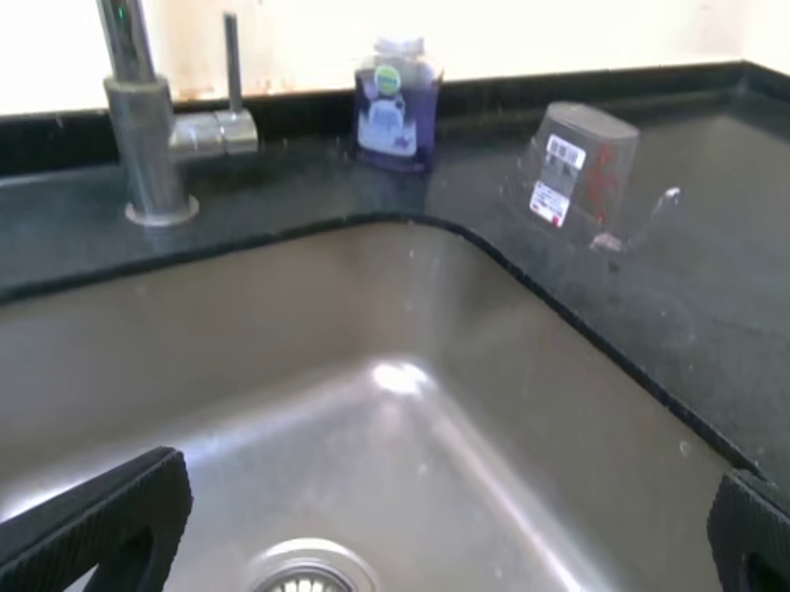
planar TCP move to the faucet located at (163, 138):
left 19.6 cm, up 0.2 cm
EE-frame vertical error the soap bottle located at (397, 74):
up 2.7 cm
the faucet located at (163, 138) approach depth from the jaw tips:
29.3 cm
the soap bottle located at (397, 74) side-to-side offset from the gripper axis:
left 5.4 cm
fingers to the soap bottle located at (397, 74) forward along the tool axis:
44.4 cm
